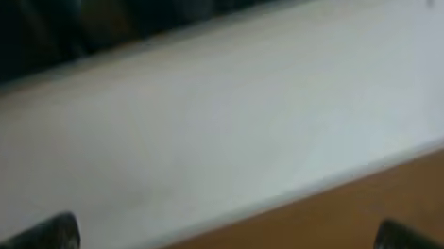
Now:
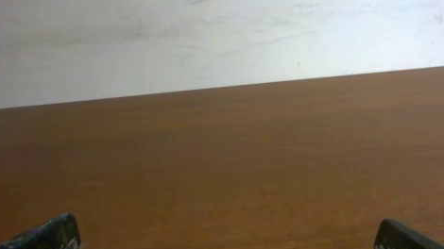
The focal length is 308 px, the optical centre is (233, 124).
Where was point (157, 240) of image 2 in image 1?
out of view
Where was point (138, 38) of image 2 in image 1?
[136, 206]
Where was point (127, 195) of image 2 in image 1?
out of view
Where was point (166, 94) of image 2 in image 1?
[172, 247]
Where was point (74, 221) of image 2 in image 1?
on the gripper
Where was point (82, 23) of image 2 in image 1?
[81, 207]
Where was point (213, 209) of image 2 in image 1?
out of view
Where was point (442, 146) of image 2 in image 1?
out of view
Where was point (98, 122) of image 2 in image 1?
out of view
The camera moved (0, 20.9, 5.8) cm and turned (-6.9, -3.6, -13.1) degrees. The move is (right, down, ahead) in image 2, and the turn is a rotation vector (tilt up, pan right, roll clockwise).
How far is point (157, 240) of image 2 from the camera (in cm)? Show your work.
Match in image 1: out of view, so can't triangulate
Depth ≈ 30.8 cm
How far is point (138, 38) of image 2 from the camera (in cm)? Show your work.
Match in image 1: (136, 206)
Lens distortion: small
Without the rotation = (136, 206) rotated by (6.9, 3.6, 13.1) degrees = (147, 146)
Parallax in y = 146 - 38 = 108 px
Pixels from centre = 146 - 124 = 22 px
Depth = (focal length × move down - pixels from centre × move ahead) / parallax = (308 × 20.9 - 22 × 5.8) / 108 = (6437.2 - 127.6) / 108 = 6309.6 / 108 = 58.4 cm
